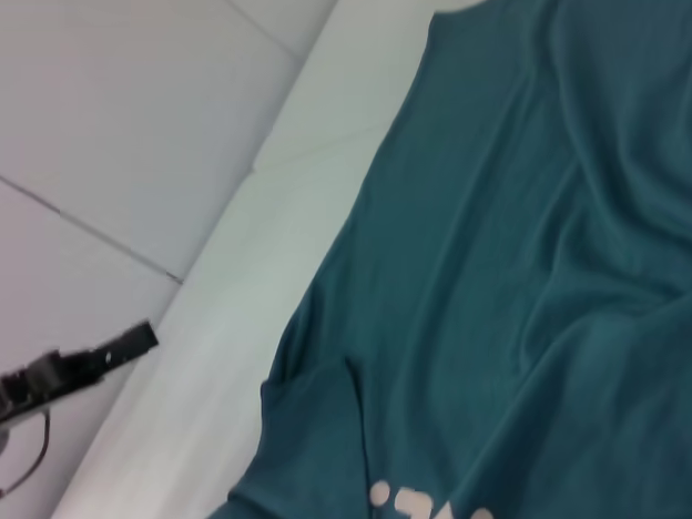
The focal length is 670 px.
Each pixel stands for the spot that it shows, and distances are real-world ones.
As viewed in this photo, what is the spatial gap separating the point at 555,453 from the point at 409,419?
108 millimetres

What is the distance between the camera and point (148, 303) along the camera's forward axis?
89.4 cm

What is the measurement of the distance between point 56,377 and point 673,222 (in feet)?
1.19

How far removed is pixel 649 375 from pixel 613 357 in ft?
0.06

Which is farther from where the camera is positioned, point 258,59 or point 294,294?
point 258,59

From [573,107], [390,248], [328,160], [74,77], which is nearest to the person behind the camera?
[573,107]

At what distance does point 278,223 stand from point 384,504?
42.8 cm

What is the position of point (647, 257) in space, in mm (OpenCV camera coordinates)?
(147, -1, 330)

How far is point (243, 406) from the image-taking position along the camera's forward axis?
0.58 m

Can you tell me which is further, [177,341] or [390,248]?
[177,341]

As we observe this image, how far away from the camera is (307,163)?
0.79 meters

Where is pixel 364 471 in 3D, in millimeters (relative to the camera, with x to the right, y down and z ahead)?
(11, 127, 401)

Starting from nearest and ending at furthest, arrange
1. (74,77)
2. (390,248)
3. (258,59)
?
(390,248), (74,77), (258,59)

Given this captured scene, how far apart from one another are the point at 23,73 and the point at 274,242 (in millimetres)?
383

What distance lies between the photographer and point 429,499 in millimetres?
352

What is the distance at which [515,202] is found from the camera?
43.7 cm

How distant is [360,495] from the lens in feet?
1.28

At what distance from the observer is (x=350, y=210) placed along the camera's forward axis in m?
0.63

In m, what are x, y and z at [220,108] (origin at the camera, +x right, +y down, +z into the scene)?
(-0.179, -0.216, 0.965)

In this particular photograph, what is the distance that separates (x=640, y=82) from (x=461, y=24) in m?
0.28

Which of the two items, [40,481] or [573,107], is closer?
[573,107]

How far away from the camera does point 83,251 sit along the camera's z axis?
33.60 inches

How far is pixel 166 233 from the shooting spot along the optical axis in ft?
2.99
